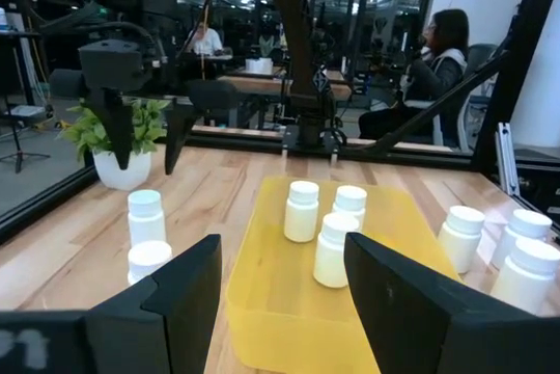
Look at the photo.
[request] Going 100 millimetres along the direction the fingers point: short of the basket at [264, 301] still? (yes/no)
[reply] yes
[request] I'd like to know the vertical offset, gripper frame, from my fingers' line to the basket at [264, 301]. A rough figure will do. Tell me briefly.
[reply] The basket at [264, 301] is 161 millimetres down.
